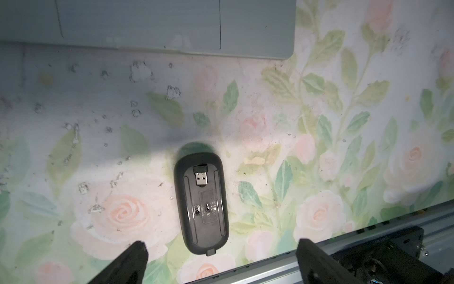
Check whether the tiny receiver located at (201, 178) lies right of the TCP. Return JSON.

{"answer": false}

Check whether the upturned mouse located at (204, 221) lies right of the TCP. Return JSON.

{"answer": false}

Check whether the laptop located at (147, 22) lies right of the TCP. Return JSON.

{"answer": false}

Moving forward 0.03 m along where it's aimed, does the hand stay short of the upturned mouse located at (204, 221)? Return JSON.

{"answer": true}

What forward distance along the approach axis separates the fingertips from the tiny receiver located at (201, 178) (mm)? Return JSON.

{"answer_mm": 79}

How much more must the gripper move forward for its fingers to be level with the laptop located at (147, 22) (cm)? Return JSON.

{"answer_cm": 11.5}

